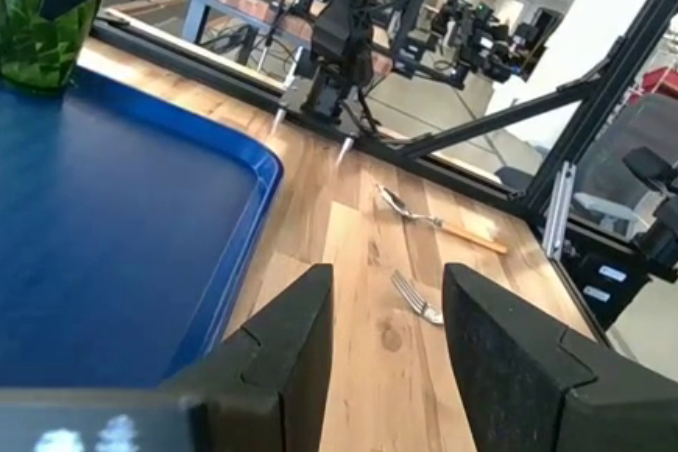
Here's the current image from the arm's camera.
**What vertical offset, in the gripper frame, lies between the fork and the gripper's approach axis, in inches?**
7.5 down

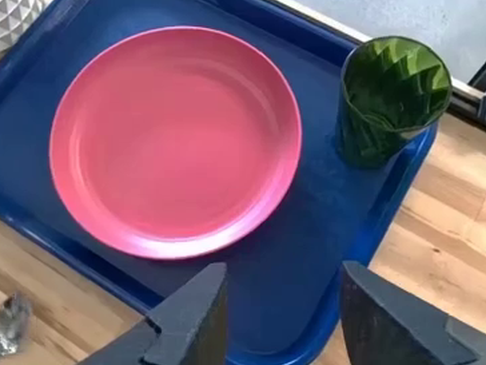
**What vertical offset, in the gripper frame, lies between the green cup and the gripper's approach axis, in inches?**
1.0 up

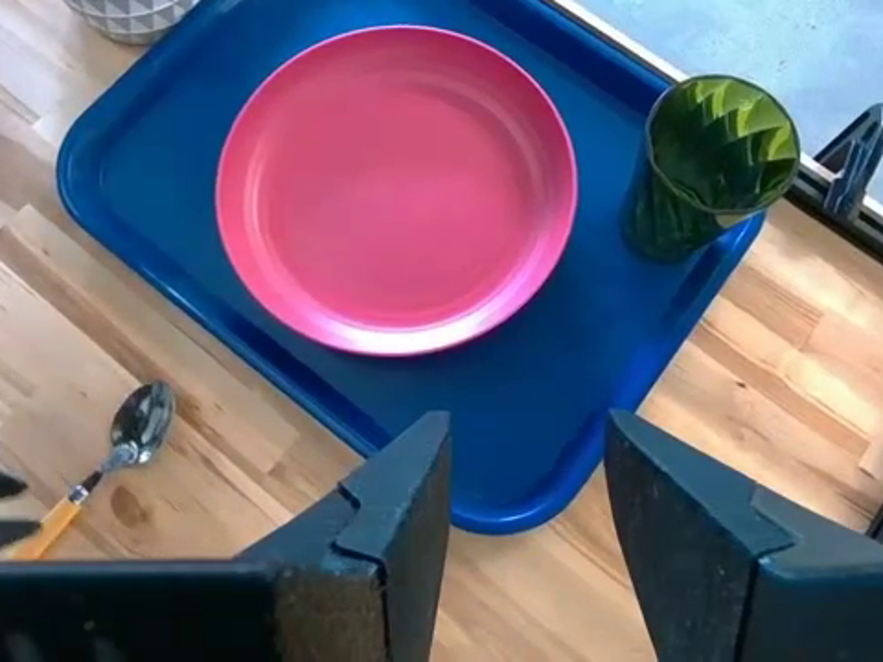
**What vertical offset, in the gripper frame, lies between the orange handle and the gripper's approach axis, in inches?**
7.9 down

